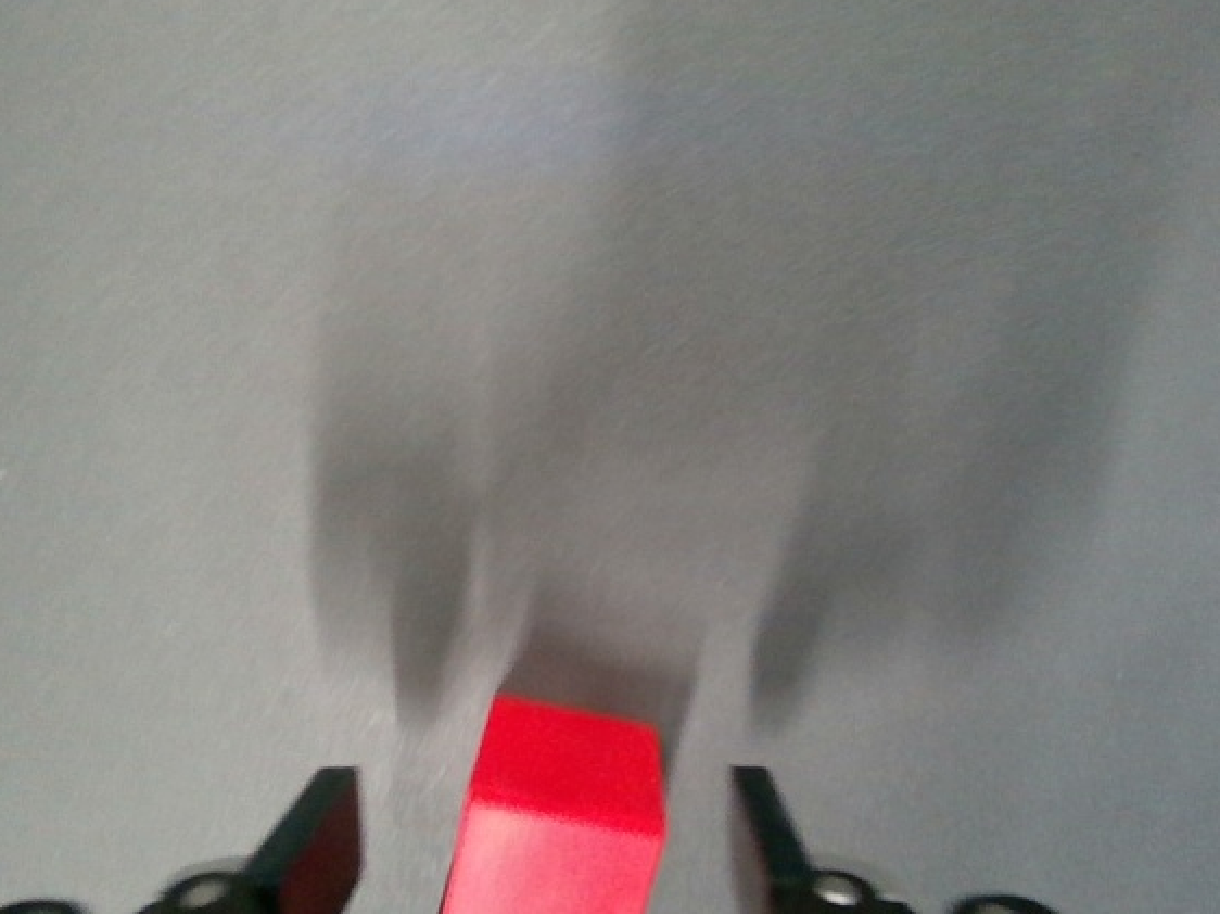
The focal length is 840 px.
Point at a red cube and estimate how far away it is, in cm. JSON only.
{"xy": [563, 828], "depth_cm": 13.3}
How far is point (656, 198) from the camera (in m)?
0.152
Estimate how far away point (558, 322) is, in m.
0.157
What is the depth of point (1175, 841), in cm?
18.2
